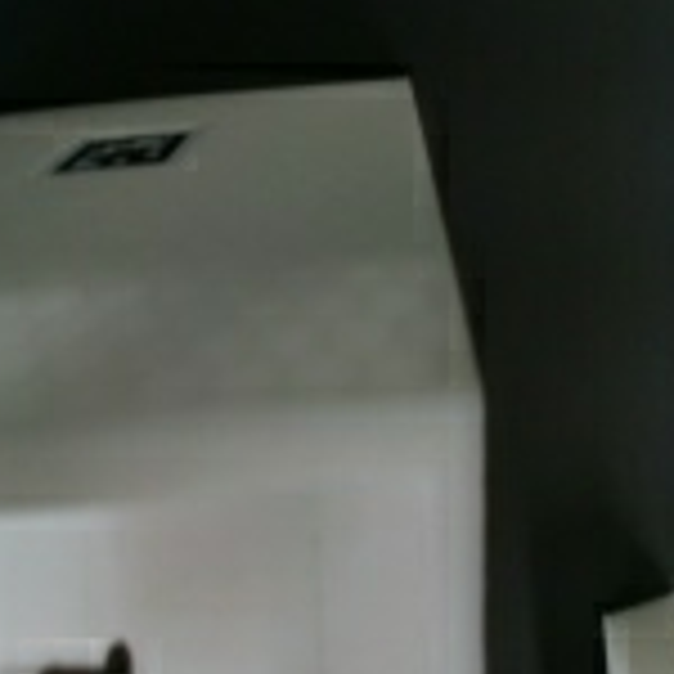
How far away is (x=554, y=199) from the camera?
175 mm

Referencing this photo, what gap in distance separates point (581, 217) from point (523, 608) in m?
0.06

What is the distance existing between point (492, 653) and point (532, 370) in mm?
49

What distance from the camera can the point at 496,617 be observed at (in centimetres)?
19.6

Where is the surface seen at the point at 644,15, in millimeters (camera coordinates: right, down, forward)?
(74, -44, 167)

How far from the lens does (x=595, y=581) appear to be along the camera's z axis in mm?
192

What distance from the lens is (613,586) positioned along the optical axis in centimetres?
19.2

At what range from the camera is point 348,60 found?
0.565 ft

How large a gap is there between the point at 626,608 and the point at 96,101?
0.16m

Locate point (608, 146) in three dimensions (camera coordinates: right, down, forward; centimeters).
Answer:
(6.7, -2.7, 17.2)

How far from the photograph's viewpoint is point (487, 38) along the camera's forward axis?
0.556 ft

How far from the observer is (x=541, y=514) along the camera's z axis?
0.19 m

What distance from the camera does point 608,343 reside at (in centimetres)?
18.1

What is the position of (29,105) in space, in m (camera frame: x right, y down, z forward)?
(-0.074, -0.031, 0.178)

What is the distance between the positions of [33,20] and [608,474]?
0.16 meters

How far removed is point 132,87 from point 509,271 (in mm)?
97

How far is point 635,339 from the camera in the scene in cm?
18.0

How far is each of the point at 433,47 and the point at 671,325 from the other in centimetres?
7.4
